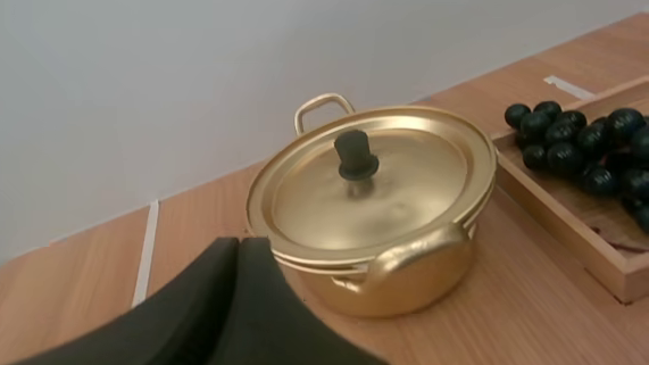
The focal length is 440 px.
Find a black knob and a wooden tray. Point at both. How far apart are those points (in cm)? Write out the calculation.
Black knob: at (354, 157), depth ≈ 28.9 cm
Wooden tray: at (592, 237), depth ≈ 25.7 cm
Gap across the image ≈ 14.4 cm
Depth gap = 28.9 − 25.7 = 3.2 cm
Total distance = √(gap across the image² + depth gap²) = √(14.4² + 3.2²) = 14.8 cm
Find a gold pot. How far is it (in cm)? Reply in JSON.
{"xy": [376, 213], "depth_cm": 26.5}
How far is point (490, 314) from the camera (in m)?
0.27
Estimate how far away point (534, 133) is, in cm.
33.0
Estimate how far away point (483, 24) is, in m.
0.48
